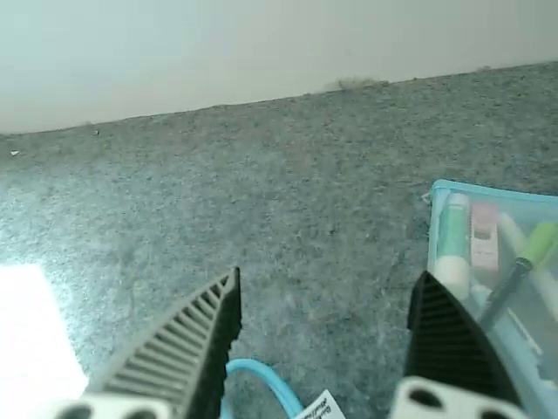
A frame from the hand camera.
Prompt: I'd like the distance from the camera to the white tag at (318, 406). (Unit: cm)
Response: roughly 21.7 centimeters

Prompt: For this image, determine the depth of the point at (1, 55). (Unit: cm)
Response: roughly 45.8 centimeters

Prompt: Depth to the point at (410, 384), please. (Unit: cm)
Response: roughly 7.5 centimeters

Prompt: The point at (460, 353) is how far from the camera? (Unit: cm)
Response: roughly 8.4 centimeters

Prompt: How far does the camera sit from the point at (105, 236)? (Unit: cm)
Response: roughly 34.0 centimeters

